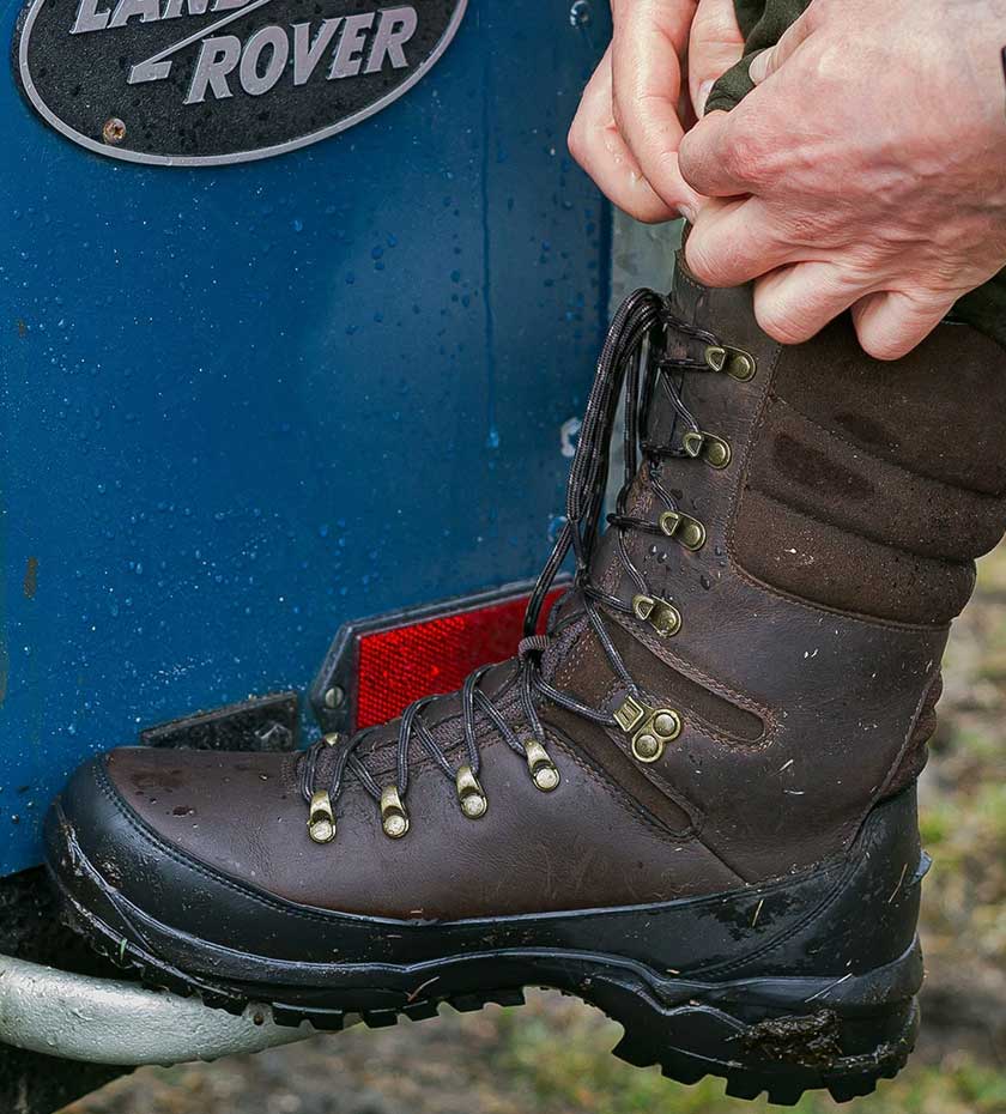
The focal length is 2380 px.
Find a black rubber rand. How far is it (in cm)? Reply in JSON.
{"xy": [628, 962], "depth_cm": 81.5}
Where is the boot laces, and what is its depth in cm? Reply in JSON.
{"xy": [576, 538], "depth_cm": 82.6}
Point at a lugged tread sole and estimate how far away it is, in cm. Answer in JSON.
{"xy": [613, 999], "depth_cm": 82.4}
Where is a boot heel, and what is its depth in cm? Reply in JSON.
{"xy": [769, 1046], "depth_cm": 82.2}
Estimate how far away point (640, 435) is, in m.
0.827
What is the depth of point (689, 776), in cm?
78.7
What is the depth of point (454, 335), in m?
0.883
